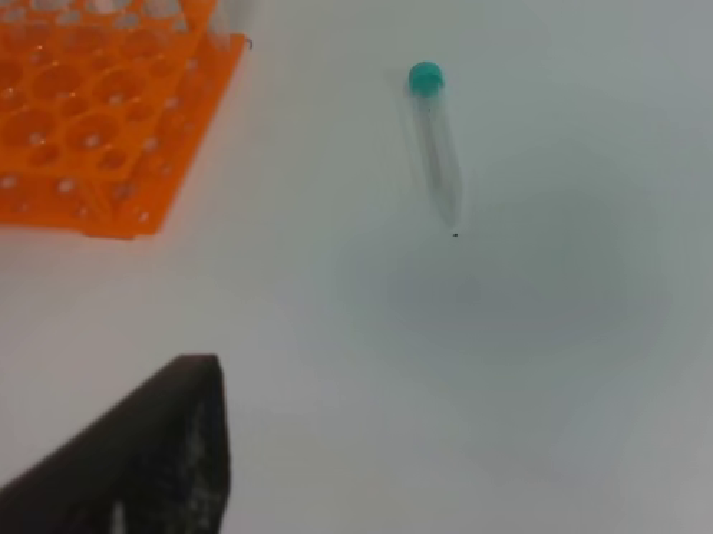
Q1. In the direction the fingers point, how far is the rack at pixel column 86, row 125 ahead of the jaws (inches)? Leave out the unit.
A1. 13.6

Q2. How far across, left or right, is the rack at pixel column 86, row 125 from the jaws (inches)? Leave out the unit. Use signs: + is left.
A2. +7.4

